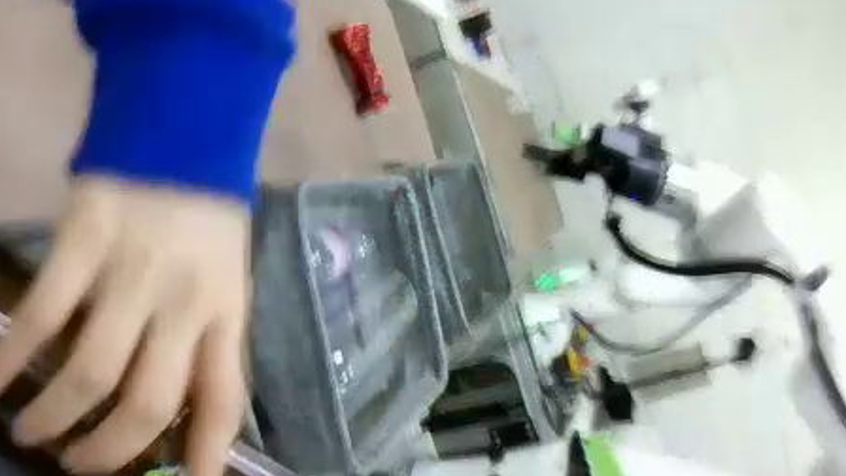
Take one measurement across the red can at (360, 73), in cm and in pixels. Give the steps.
True size ~ 12.8 cm
Endpoints: (347, 23), (371, 114)
Size in pixels = sqrt((371 - 347)**2 + (114 - 23)**2) = 94 px
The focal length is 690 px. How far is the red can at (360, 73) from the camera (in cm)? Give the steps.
Depth = focal length * true size / size in pixels = 690 * 12.8 / 94 = 94.0 cm
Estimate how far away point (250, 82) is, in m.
0.258
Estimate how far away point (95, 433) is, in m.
0.239
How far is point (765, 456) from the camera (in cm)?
317.9
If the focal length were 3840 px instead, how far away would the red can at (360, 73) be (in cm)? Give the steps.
Depth = focal length * true size / size in pixels = 3840 * 12.8 / 94 = 522.9 cm
